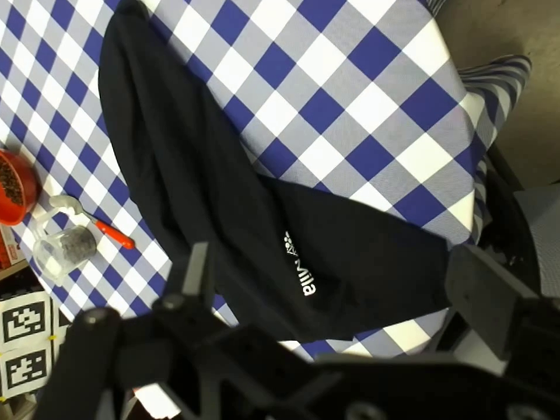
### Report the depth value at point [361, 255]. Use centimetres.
approximately 54.3 centimetres

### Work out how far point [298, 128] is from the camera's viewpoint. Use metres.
approximately 0.543 metres

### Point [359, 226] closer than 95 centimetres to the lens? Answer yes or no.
yes

